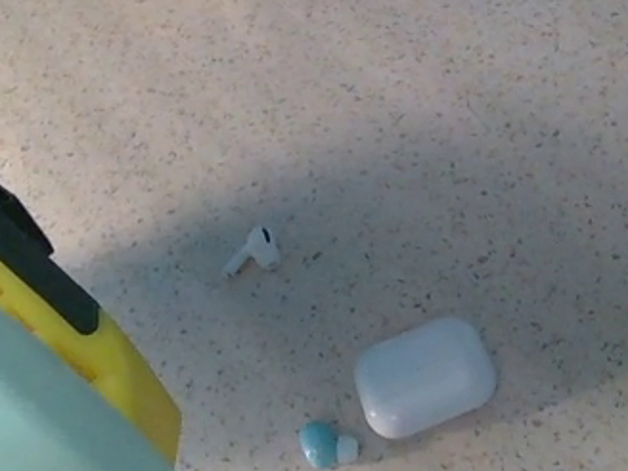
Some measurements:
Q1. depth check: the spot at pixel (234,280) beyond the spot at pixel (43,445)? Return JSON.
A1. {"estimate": true}

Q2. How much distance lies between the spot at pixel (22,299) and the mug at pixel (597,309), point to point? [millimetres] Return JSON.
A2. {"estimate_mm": null}

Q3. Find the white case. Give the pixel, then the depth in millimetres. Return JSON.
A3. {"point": [426, 378], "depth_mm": 317}

